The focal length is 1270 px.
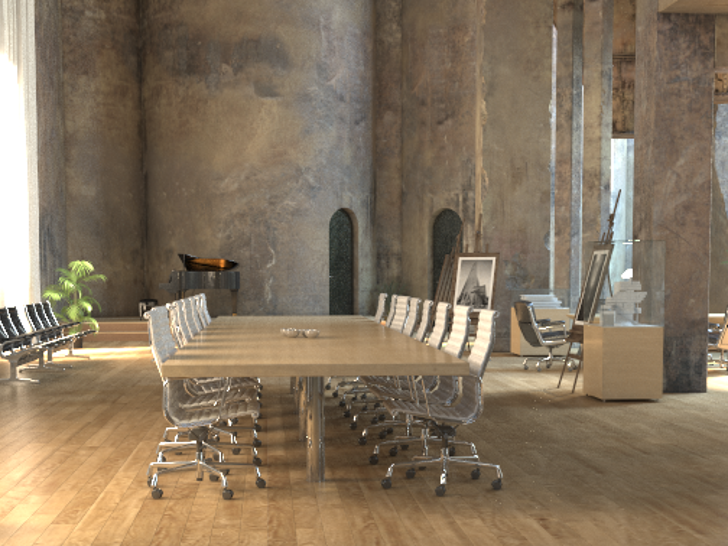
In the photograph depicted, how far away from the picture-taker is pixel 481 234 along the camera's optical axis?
18.5 metres

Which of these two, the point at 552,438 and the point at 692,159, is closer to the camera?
the point at 552,438

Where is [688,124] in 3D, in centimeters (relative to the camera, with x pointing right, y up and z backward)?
(331, 150, -1307)

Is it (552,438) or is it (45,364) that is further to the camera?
(45,364)

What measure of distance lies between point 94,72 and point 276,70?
3739mm

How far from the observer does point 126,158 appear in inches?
1067

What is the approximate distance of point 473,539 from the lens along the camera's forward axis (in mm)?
5789

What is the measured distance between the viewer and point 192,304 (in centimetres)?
1135

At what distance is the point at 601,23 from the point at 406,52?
30.6 ft

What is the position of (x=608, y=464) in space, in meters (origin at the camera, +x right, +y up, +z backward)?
(1.58, -1.24, -8.11)

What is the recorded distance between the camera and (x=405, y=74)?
2811cm

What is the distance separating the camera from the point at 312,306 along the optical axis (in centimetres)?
2641

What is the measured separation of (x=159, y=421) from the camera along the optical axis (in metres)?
10.6

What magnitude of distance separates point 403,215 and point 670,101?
15.3 metres

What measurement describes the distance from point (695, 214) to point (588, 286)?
31.8 metres

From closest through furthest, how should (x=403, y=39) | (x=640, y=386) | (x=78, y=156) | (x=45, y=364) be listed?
(x=640, y=386) → (x=45, y=364) → (x=78, y=156) → (x=403, y=39)

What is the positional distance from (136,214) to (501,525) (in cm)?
2212

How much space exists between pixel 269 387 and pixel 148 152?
578 inches

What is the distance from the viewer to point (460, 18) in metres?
26.9

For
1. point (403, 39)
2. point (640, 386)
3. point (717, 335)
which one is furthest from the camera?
point (403, 39)

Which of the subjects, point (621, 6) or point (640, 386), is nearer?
point (640, 386)

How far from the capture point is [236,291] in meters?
25.0

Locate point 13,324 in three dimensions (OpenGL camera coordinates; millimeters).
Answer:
(-4287, -639, -15629)
